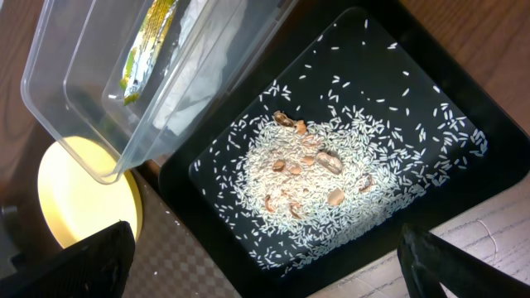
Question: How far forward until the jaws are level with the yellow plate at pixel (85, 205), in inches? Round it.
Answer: About 9 inches.

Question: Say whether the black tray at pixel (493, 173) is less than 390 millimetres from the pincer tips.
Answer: Yes.

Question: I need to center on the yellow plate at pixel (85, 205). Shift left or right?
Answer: Left.

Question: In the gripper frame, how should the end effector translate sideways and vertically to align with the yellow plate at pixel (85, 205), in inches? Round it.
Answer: Left by 10 inches / down by 6 inches.

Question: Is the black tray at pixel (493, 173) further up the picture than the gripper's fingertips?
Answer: Yes.

